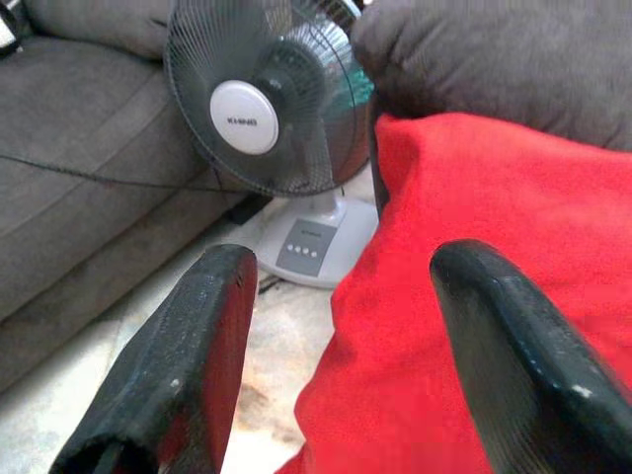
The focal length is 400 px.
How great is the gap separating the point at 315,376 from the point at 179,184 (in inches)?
17.17

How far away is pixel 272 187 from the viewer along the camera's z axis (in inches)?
24.08

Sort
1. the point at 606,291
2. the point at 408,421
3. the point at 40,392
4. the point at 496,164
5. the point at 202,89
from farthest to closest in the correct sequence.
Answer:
1. the point at 40,392
2. the point at 202,89
3. the point at 408,421
4. the point at 496,164
5. the point at 606,291

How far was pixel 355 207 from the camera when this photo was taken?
0.872m

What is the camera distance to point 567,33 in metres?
0.272

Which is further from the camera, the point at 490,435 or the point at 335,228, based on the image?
the point at 335,228

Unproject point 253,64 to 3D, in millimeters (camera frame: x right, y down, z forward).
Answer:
(-85, -221, 522)

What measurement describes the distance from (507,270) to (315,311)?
732mm

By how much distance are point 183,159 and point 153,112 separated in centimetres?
9.2

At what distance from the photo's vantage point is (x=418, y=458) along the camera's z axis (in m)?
0.326

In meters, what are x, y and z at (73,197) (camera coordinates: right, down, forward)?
(-0.354, -0.052, 0.573)

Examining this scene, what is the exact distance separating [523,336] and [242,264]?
0.188ft

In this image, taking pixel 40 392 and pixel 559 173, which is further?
pixel 40 392

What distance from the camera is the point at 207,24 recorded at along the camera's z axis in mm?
503

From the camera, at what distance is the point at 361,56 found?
1.153ft

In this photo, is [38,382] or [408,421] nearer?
[408,421]

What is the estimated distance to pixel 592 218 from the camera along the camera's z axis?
238mm

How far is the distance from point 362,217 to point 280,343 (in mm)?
307

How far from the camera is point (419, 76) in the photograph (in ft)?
1.047

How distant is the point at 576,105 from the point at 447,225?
11.7 cm

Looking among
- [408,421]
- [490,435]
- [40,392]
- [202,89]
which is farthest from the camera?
[40,392]

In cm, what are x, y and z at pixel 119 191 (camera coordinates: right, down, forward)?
(-30.9, -6.6, 62.0)

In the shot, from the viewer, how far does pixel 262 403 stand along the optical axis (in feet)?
2.225
